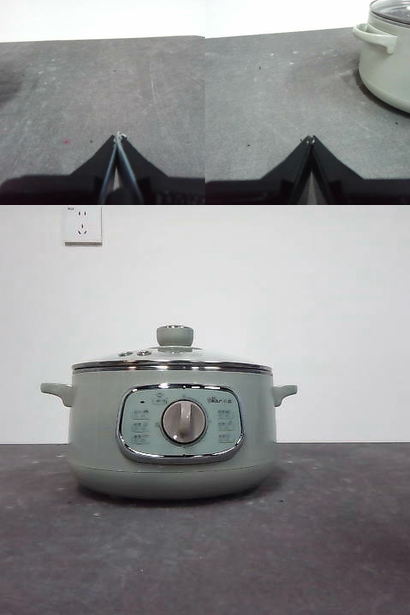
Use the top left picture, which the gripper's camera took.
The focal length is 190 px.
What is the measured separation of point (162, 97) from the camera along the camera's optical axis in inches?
15.05

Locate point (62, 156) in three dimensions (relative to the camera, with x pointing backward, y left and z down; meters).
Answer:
(-0.273, 0.055, 0.075)

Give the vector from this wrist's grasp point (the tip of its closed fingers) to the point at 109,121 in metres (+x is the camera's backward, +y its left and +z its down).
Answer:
(-0.197, -0.001, 0.007)

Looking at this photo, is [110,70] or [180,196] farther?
[110,70]

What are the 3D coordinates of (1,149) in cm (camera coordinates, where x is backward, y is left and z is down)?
(-29.2, 14.4, 6.8)

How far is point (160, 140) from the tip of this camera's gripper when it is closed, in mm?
174

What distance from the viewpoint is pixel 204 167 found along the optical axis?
0.24 m

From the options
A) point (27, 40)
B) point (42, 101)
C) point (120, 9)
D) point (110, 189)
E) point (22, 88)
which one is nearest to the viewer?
point (110, 189)

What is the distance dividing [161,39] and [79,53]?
319 mm

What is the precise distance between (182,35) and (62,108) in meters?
0.58

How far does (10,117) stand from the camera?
0.35 meters

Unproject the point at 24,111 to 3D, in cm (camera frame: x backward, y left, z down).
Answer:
(-36.8, 14.2, 1.6)

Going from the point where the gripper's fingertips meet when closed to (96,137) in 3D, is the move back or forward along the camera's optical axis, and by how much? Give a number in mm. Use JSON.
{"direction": "forward", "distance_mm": 168}

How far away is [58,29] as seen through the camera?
700 mm

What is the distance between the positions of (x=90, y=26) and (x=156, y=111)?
1.553ft

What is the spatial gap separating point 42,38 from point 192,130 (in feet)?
2.02

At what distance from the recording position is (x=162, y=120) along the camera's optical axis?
12.75 inches

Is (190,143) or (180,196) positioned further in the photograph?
(190,143)

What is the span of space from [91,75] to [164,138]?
25.6 centimetres

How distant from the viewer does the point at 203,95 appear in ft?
1.25

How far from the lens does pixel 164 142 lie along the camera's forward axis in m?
0.28

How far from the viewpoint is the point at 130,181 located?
0.08 m

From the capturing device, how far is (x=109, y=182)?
92mm

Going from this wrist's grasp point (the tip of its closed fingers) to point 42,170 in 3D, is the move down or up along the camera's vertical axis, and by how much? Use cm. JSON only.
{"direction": "down", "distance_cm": 6.2}

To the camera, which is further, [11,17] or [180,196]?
[11,17]

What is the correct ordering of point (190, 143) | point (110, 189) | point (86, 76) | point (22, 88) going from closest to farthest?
point (110, 189) < point (190, 143) < point (22, 88) < point (86, 76)

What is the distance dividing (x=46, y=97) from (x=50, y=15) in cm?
39.6
